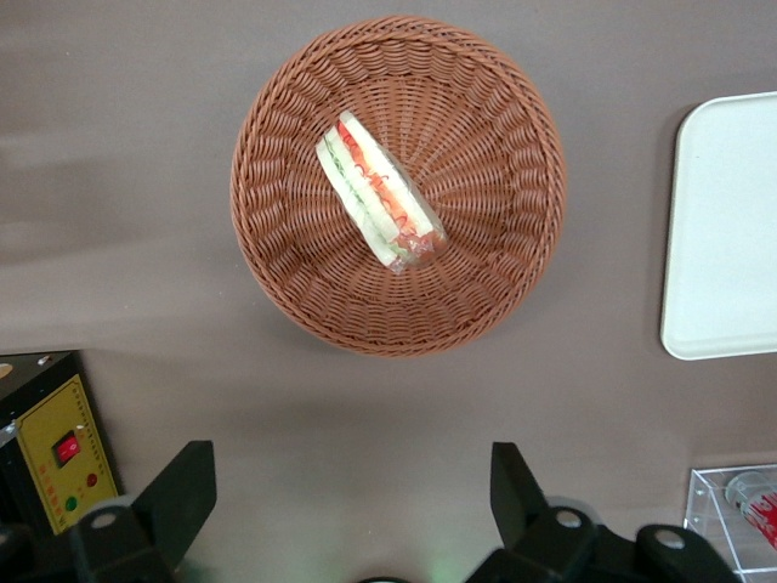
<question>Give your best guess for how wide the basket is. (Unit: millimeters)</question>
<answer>289 mm.</answer>
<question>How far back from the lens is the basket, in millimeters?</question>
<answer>455 mm.</answer>
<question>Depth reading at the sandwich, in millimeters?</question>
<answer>363 mm.</answer>
